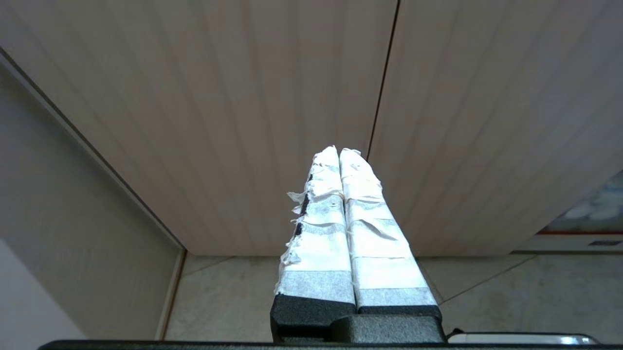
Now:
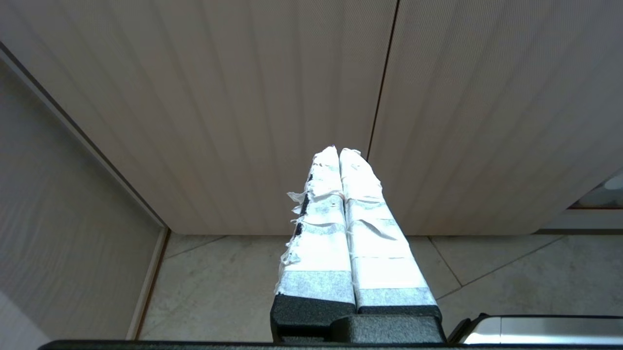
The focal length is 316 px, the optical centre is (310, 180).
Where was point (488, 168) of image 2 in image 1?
[461, 208]
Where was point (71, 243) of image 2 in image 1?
[111, 271]
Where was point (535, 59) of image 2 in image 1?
[488, 138]
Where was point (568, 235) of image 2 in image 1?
[539, 254]
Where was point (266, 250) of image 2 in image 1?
[273, 268]
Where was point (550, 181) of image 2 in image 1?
[514, 217]
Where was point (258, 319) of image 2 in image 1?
[266, 330]
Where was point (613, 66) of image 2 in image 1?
[547, 143]
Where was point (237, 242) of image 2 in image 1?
[246, 261]
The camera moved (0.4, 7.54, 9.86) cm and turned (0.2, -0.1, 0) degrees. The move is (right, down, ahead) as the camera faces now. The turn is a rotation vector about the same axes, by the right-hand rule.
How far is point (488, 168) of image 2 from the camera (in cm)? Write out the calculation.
Match in image 1: (461, 208)
Lens distortion: small
Without the rotation = (461, 208) rotated by (-0.2, 0.1, 0) degrees = (462, 209)
Parallax in y = 209 - 168 = 41 px
Pixels from centre = 209 - 180 = 29 px
Depth = (focal length * move down - pixels from centre * move ahead) / parallax = (316 * 7.54 - 29 * 9.86) / 41 = (2382.64 - 285.94) / 41 = 2096.7 / 41 = 51.1 cm
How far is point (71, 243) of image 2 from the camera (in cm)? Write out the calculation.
Match in image 1: (111, 271)
Lens distortion: small
Without the rotation = (111, 271) rotated by (-0.2, 0.1, 0) degrees = (112, 272)
Parallax in x = 112 - 71 = 41 px
Pixels from centre = 112 - 310 = -198 px
Depth = (focal length * move right - pixels from centre * move ahead) / parallax = (316 * 0.4 - (-198) * 9.86) / 41 = (126.4 - (-1952.28)) / 41 = 2078.68 / 41 = 50.7 cm
